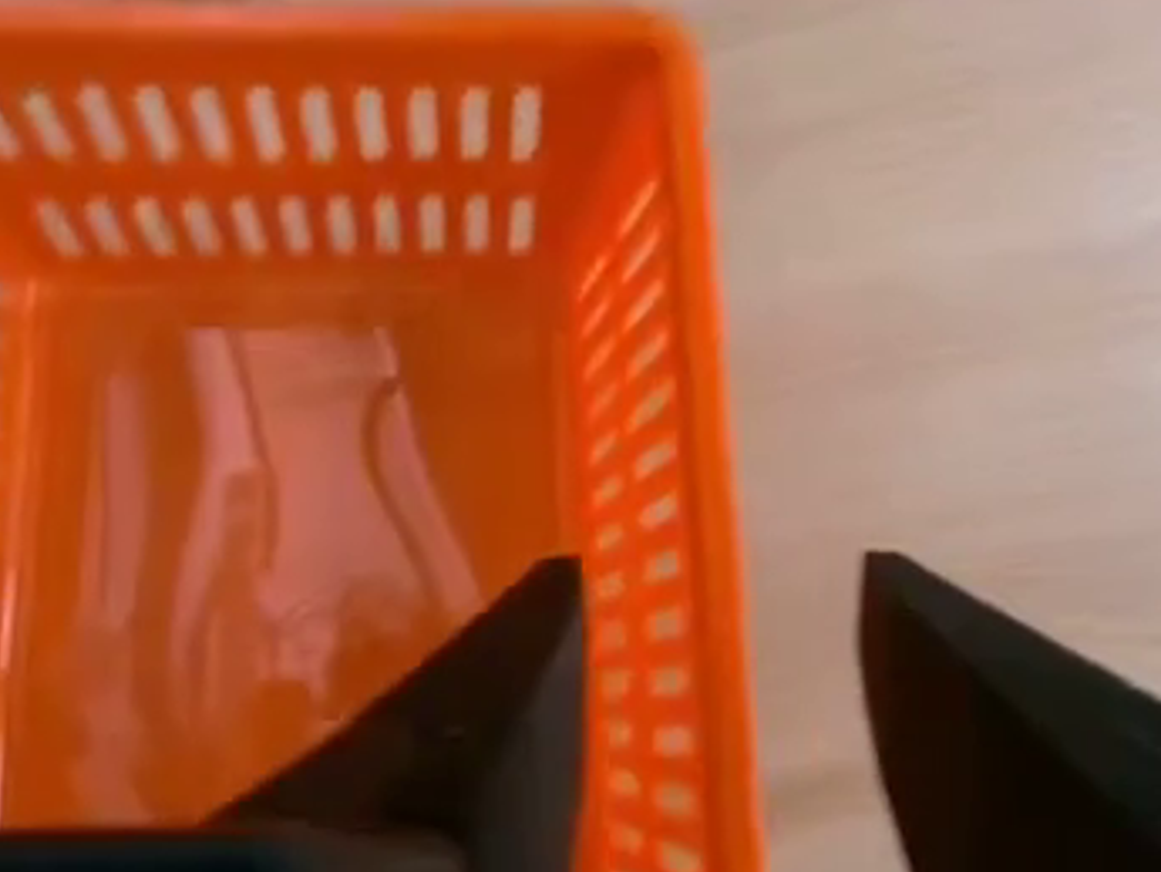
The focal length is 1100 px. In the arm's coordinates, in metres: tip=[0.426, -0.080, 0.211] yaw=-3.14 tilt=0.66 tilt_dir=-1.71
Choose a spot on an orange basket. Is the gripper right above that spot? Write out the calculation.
Orange basket: pixel (200, 345)
Where the gripper would land: (743, 603)
Error right in the picture ≈ -0.072 m
Error up in the picture ≈ 0.044 m
Picture right, in the arm's axes = (cos(yaw), sin(yaw)) = (cos(-3.14), sin(-3.14)) = (-1.000, -0.002)
Picture up, in the arm's axes = (-sin(yaw), cos(yaw)) = (0.002, -1.000)
Move = error right × picture right + error up × picture up = -0.072 × (-1.000, -0.002) + 0.044 × (0.002, -1.000) = (0.072, -0.044) m
Target = tip + move = (0.426, -0.080) + (0.072, -0.044) = (0.498, -0.124) m
Length of the move = √(0.072² + (-0.044)²) = 0.084 m
Lined up (within 0.02 m)? 0.084 ≥ 0.02, so no
